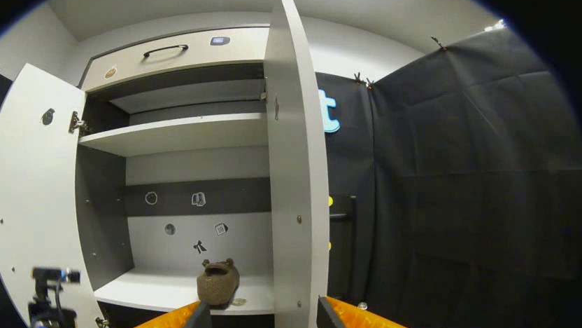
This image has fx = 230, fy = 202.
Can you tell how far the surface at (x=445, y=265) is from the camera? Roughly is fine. Around 68 cm.
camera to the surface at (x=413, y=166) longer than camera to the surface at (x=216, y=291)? Yes.
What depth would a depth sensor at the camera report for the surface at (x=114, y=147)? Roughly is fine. Around 49 cm.
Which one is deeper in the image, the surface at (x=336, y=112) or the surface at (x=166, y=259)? The surface at (x=336, y=112).
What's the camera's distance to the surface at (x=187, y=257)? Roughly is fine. Around 63 cm.
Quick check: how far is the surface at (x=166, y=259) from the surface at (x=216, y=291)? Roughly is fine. Around 38 cm.
